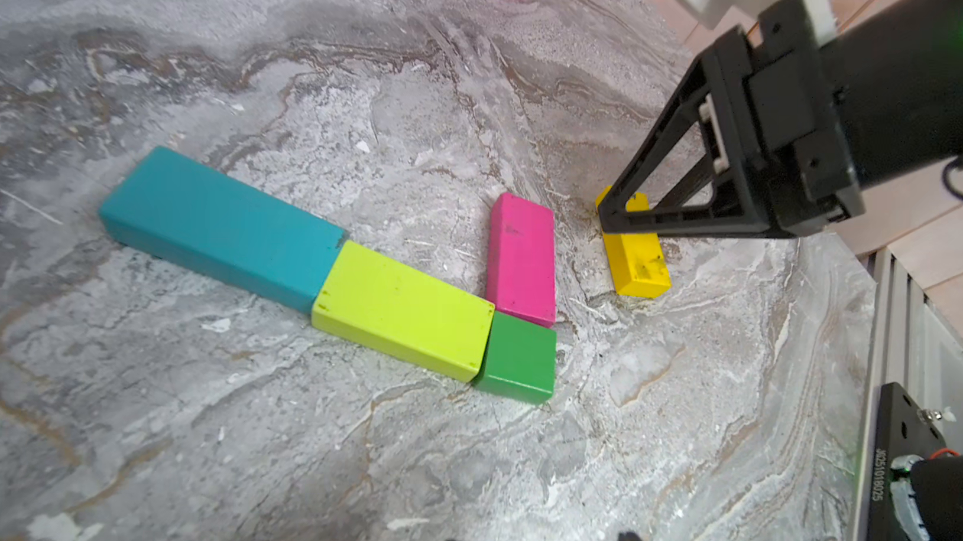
Based on this photo, what's the distance between the lime brick at (404, 310) and the green cube at (516, 358), in inches?
2 in
Based on this photo, what's the distance between the teal brick at (221, 228) and the magenta brick at (522, 257), in inches?
4 in
Determine the physical width of the green cube. (in inches)
1 in
